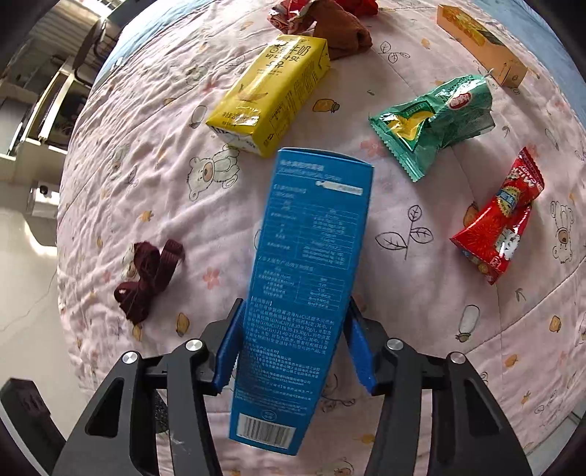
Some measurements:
camera-nearest of the blue nasal spray box at [314, 227] and pixel [238, 166]: The blue nasal spray box at [314, 227].
shallower of pixel [224, 110] and the green wrapper at [435, 121]: The green wrapper at [435, 121].
less depth (pixel [277, 412] vs the yellow milk carton at [271, 91]): Pixel [277, 412].
depth to pixel [394, 186]: 13.8 centimetres.
shallower of pixel [291, 215] and pixel [456, 260]: Pixel [291, 215].
sensor-to-pixel [270, 251] distance: 9.8 centimetres.
point-to-point distance the blue nasal spray box at [314, 227]–pixel [456, 260]: 10.7 centimetres.
